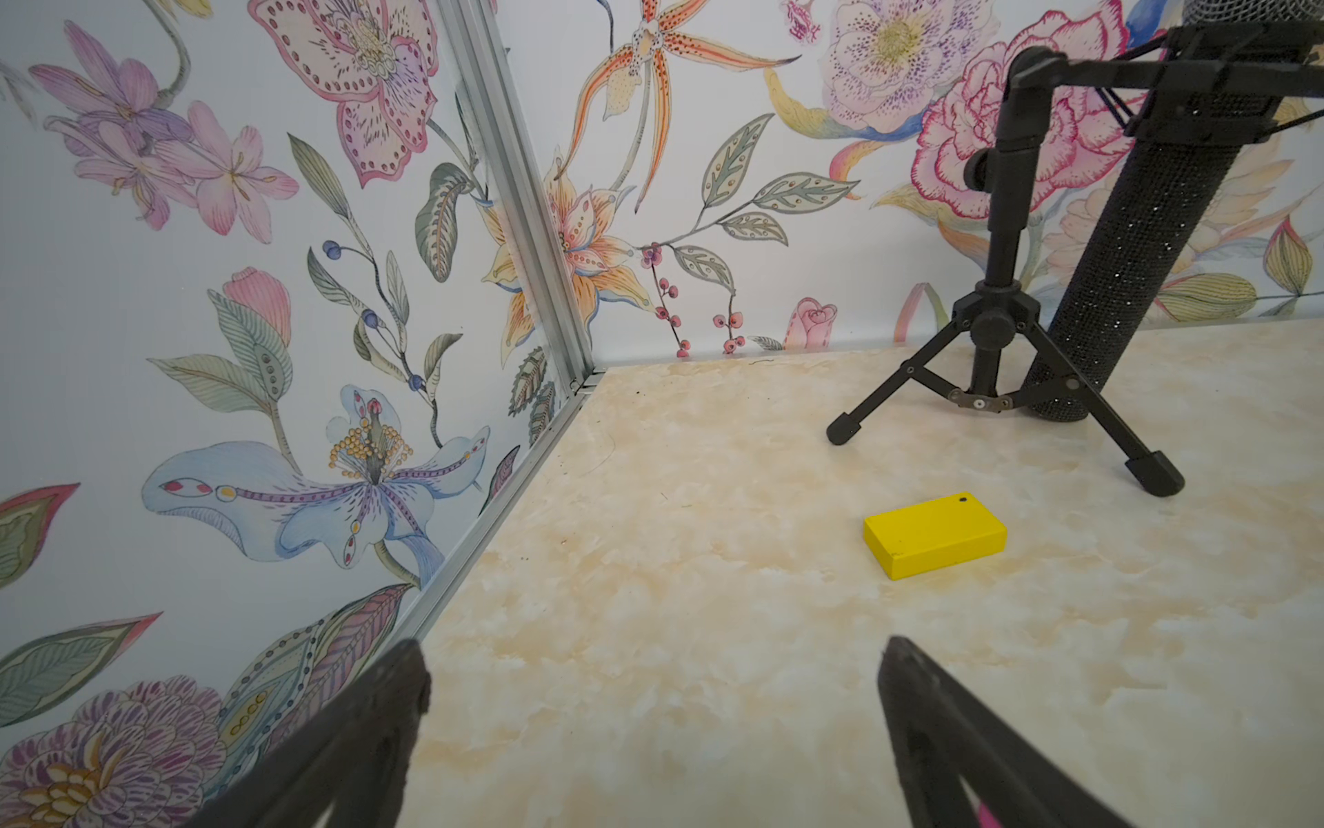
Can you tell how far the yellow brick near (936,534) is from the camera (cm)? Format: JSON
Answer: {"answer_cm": 24}
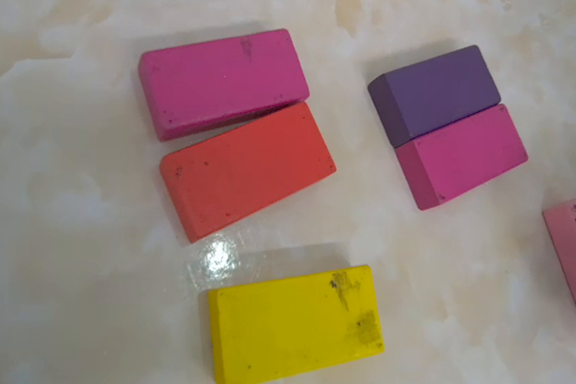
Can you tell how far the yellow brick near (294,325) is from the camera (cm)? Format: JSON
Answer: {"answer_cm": 16}
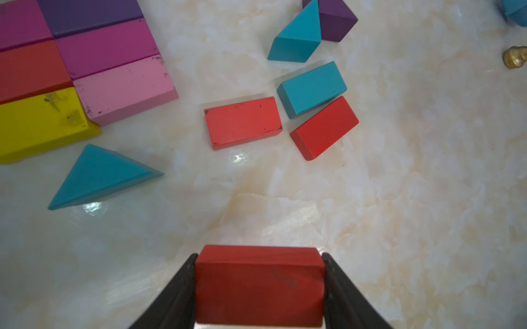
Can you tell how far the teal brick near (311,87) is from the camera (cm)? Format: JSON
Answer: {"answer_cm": 17}
